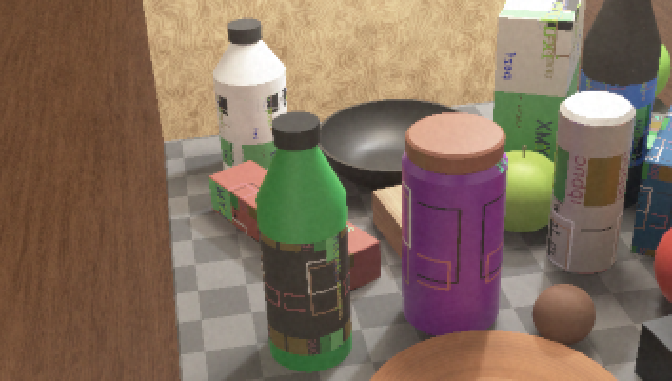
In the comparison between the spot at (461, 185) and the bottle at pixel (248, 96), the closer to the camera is the spot at (461, 185).
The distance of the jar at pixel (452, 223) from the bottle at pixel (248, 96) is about 0.29m.
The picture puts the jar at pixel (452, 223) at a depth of 0.64m.
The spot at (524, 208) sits 0.78m from the camera.
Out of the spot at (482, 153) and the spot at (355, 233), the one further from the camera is the spot at (355, 233).
